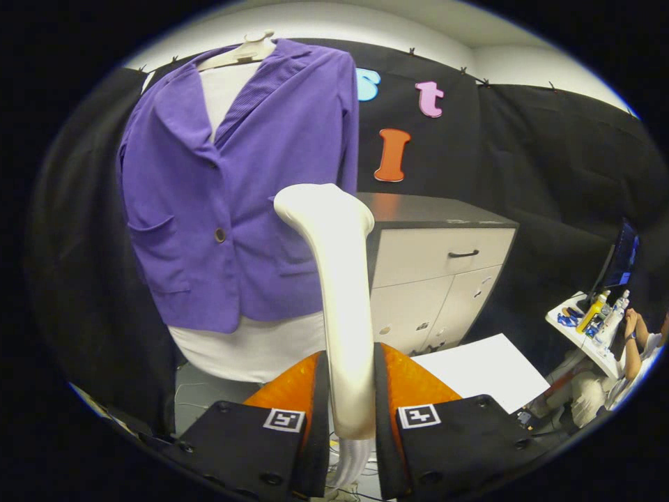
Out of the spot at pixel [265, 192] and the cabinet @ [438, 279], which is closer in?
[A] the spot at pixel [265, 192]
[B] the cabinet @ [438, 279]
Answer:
A
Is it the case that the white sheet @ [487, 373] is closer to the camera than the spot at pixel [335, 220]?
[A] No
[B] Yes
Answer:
A
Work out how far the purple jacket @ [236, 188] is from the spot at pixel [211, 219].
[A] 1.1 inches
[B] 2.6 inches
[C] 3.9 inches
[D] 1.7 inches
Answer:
B
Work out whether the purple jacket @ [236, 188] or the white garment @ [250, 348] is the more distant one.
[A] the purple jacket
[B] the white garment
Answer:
B
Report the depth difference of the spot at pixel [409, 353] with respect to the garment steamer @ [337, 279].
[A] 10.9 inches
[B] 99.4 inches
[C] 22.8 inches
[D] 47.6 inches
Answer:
C
